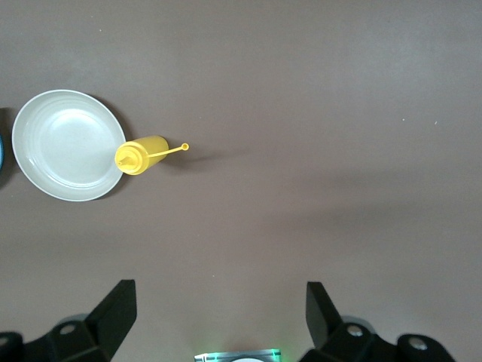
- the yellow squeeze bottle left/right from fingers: left 0.128 metres
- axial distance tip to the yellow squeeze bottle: 0.245 metres
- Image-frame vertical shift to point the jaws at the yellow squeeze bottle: up
